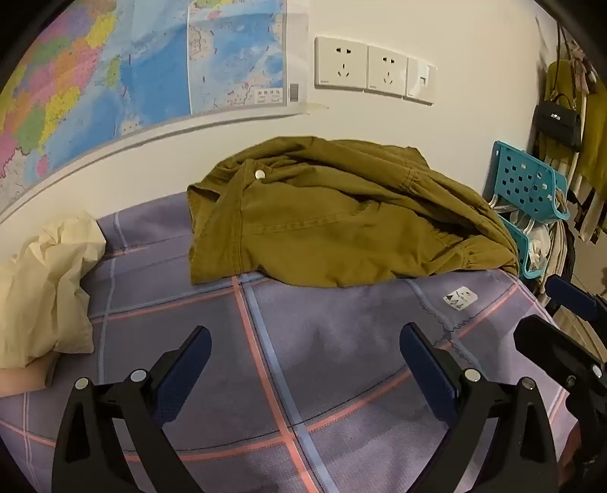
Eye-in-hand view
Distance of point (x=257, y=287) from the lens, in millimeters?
214

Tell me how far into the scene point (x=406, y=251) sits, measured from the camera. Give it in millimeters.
215

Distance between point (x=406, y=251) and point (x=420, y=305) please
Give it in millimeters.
55

